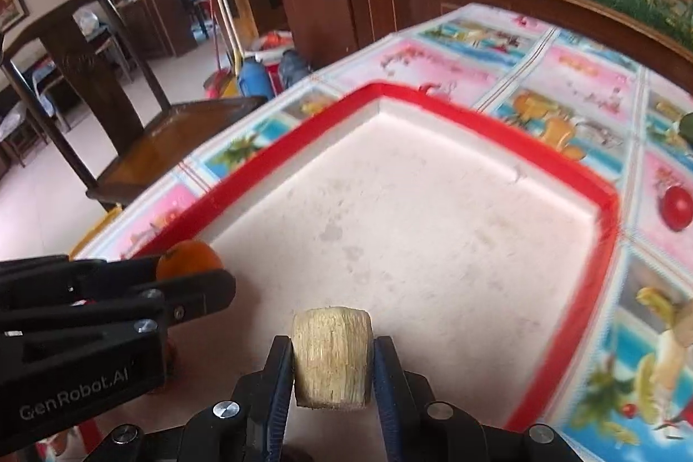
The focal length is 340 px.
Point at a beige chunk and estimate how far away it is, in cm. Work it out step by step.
Position in the image: (332, 343)
Endpoints: (294, 358), (371, 358)
Size in pixels = 371 - 294 = 77 px
True size ≈ 2.5 cm
Distance = focal length * true size / size in pixels = 340 * 2.5 / 77 = 11.0 cm
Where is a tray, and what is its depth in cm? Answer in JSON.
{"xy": [403, 205], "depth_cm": 19.7}
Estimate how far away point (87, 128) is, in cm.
231.9
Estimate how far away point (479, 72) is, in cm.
28.4
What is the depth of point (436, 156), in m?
0.218
